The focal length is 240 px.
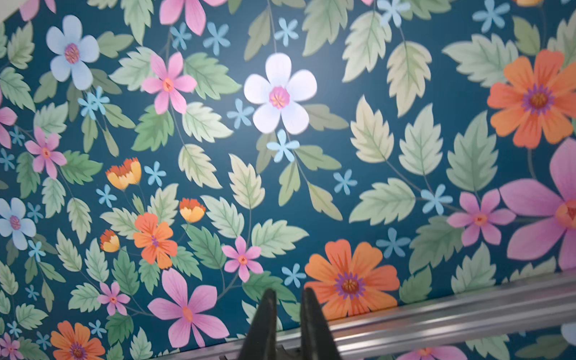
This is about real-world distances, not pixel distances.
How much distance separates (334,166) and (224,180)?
0.138m

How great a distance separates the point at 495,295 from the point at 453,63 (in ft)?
0.747

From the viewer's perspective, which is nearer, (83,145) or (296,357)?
(296,357)

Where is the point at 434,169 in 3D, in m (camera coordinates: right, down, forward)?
(0.152, -0.011, 0.256)

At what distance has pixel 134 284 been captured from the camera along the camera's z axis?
0.387 m

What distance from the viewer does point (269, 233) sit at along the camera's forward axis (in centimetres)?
30.9

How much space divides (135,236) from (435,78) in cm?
43.3

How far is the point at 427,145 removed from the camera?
0.827ft

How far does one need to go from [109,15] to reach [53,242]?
0.351m

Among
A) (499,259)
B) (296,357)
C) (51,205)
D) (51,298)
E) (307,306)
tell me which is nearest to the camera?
(307,306)

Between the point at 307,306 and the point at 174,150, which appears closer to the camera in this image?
the point at 307,306

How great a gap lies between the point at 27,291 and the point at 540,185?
0.764m

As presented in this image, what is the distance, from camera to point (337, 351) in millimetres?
68

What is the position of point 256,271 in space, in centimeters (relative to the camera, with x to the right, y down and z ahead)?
(-4.2, 11.3, 32.9)

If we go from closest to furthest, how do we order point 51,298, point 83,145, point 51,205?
point 83,145 → point 51,205 → point 51,298

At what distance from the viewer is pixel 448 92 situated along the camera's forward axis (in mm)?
239

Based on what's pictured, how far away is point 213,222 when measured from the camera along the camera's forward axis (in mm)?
325

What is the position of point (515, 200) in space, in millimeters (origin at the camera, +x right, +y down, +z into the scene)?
(228, 19, 250)

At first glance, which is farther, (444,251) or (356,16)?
(444,251)

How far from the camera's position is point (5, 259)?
43.0 centimetres

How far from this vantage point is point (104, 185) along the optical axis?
0.352 meters

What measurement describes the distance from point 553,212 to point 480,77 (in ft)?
0.477

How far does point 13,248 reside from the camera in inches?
16.56
